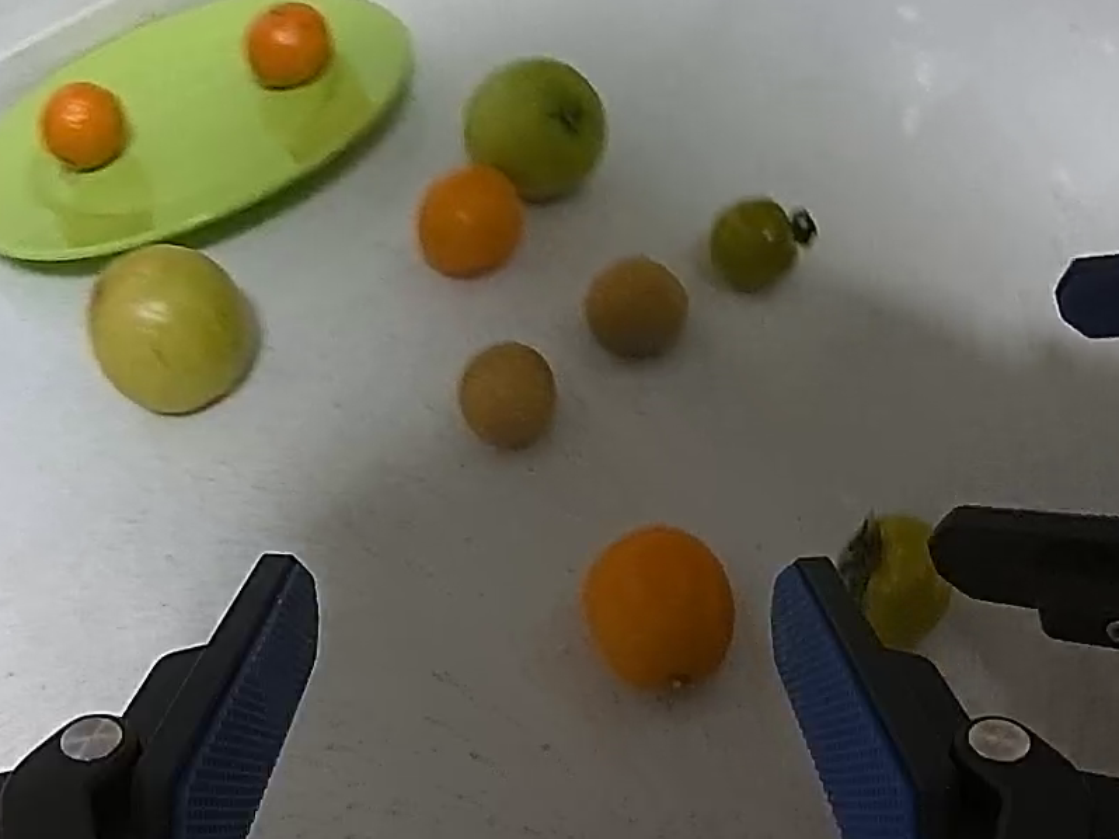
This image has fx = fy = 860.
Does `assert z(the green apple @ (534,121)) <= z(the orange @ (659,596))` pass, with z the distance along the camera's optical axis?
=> no
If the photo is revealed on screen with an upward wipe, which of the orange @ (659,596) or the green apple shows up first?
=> the orange
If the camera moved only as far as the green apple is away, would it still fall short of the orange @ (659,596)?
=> no
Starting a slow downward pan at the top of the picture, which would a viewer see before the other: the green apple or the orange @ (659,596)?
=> the green apple
